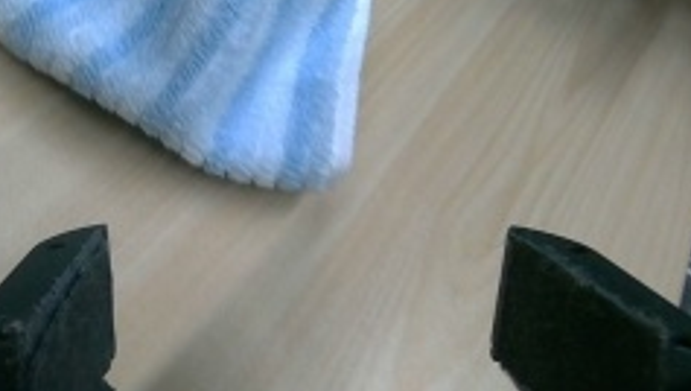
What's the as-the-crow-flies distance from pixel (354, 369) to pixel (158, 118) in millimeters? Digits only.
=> 78
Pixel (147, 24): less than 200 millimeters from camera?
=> yep
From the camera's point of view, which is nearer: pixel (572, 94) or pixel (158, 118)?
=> pixel (158, 118)
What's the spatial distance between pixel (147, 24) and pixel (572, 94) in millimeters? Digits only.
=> 179
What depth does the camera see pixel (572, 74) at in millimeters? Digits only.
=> 275
